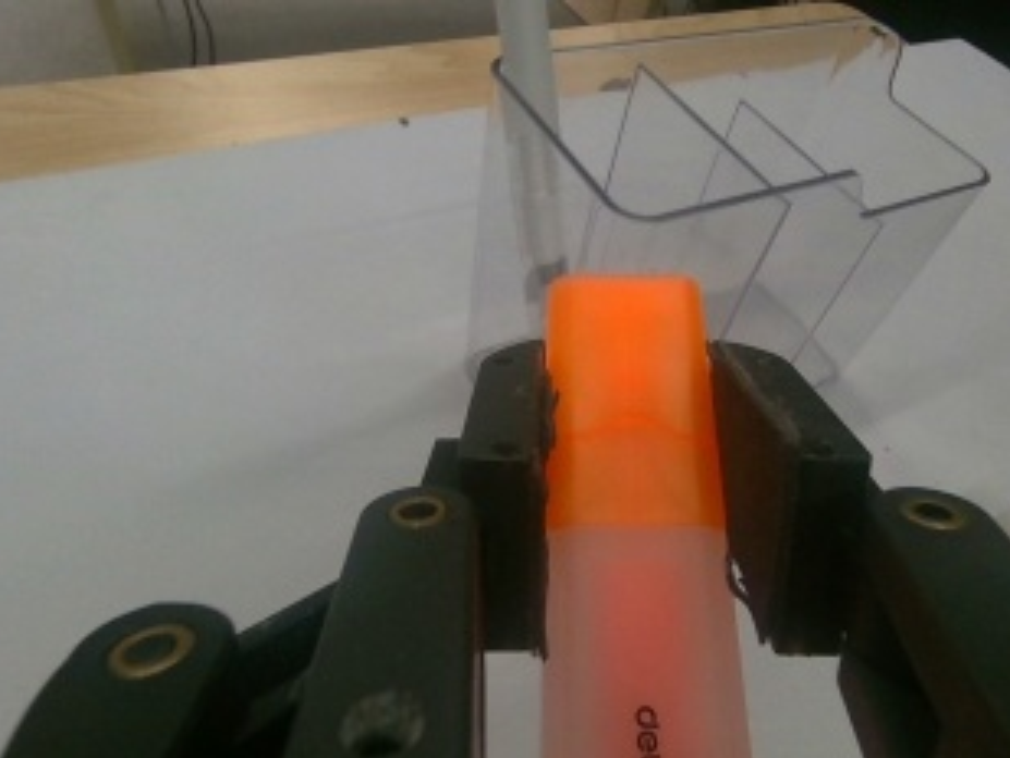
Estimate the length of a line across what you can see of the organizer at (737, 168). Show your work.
Real size ≈ 12.9 cm
Opposite edges: (480, 183), (967, 206)
Size in pixels = √((967 - 480)² + (206 - 183)²) = 488 px
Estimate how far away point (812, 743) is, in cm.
17.5
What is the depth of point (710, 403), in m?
0.091
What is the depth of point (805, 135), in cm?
23.0
